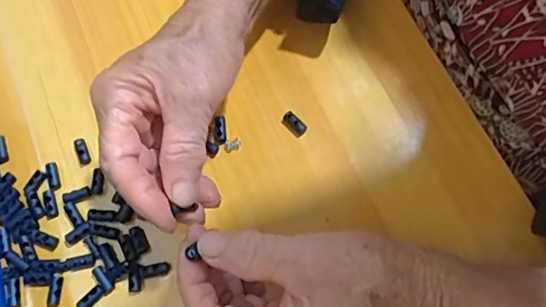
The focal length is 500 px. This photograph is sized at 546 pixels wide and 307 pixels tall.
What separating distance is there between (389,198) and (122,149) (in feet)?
0.596

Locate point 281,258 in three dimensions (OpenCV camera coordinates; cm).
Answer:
(0.4, 5.0, 23.8)

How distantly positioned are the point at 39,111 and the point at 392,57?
26.9 centimetres

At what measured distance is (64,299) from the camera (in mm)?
328

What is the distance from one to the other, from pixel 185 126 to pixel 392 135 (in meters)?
0.160

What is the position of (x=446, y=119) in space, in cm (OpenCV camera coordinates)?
(12.4, -2.4, 35.7)

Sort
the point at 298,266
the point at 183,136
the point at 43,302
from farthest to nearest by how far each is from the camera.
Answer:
the point at 43,302 > the point at 183,136 > the point at 298,266

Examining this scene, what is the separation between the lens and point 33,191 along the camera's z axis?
13.91 inches

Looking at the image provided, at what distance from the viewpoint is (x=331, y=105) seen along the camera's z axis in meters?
0.363

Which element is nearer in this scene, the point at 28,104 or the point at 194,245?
the point at 194,245

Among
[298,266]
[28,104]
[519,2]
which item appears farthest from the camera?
[28,104]

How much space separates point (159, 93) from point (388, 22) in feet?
0.656

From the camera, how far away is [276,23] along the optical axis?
0.387 meters

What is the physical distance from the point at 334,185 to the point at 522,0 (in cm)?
16.2

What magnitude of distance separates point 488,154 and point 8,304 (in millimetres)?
339

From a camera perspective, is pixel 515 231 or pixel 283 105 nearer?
pixel 515 231

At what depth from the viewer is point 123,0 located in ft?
1.329

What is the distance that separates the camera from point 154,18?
0.404 meters

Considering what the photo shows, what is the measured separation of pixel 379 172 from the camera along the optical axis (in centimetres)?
34.9

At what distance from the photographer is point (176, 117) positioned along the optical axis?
26.5cm

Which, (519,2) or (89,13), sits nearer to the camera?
(519,2)

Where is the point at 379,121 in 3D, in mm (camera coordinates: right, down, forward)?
(76, -23, 358)

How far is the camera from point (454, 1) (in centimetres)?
35.2
